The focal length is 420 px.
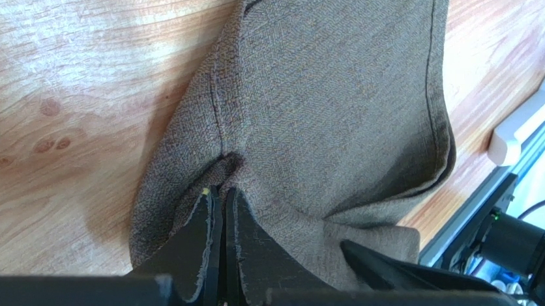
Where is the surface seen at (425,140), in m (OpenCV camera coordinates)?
(0.106, -0.009, 0.309)

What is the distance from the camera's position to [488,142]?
1.532ft

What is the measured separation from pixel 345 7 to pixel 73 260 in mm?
150

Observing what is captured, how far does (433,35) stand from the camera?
261 millimetres

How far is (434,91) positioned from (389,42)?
7.8 cm

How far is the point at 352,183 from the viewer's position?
0.835 feet

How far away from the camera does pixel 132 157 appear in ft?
0.43

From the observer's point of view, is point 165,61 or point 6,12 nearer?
point 6,12

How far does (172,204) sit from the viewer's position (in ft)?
0.50

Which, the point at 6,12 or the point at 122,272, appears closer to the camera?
the point at 6,12

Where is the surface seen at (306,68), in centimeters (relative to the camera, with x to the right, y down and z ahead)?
(1.4, -3.6, 18.4)

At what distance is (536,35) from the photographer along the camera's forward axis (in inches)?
17.59

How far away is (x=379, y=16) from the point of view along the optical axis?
0.698 feet

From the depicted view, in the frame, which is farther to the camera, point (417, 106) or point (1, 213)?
point (417, 106)

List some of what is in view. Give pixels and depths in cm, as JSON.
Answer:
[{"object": "napkin", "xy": [336, 73], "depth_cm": 20.2}]

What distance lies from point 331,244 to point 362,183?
4.7 cm

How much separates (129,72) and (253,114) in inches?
2.39

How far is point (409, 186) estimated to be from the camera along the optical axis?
12.22 inches
